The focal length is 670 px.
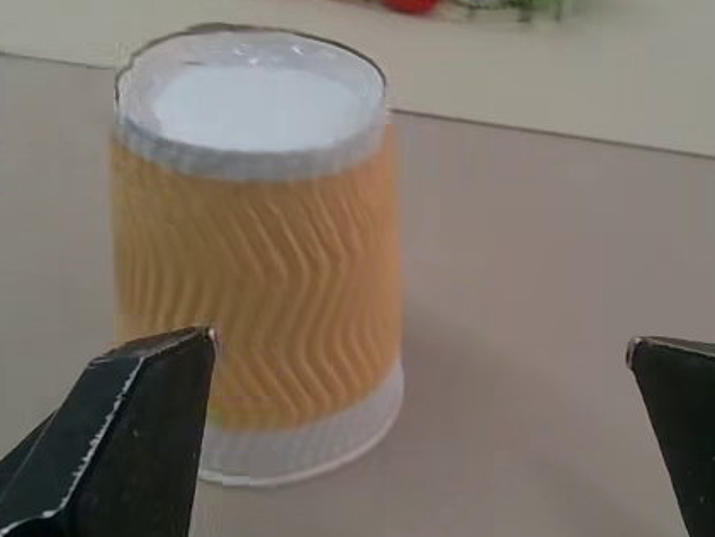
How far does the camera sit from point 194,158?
118 mm

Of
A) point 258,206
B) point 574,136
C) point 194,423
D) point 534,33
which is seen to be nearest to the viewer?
point 194,423

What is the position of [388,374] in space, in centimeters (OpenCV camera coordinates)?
(0.8, 2.6, 16.5)

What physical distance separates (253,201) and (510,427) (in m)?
0.09

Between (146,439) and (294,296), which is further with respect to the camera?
(294,296)

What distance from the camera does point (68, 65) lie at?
325mm

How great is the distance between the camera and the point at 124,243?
5.30 inches

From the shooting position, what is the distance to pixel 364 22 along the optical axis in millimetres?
398

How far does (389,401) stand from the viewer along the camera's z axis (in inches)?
6.66

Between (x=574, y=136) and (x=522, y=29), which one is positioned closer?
(x=574, y=136)

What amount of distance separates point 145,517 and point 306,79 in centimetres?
9.6

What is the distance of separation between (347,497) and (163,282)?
0.213ft

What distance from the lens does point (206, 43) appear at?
14.7 centimetres

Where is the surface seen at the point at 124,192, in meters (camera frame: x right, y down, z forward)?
(-0.044, -0.014, 0.130)

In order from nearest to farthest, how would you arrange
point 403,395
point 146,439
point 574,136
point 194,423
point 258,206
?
point 146,439, point 194,423, point 258,206, point 403,395, point 574,136

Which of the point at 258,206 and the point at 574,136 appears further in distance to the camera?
the point at 574,136

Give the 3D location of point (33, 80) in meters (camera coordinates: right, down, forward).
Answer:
(-0.144, -0.083, 0.309)

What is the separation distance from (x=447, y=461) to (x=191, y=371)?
88 millimetres

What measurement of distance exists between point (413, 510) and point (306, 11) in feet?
1.08

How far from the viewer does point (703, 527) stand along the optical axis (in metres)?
0.08

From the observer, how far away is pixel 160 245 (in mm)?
128

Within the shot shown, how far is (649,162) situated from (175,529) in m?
0.28

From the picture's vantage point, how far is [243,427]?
14.5 cm
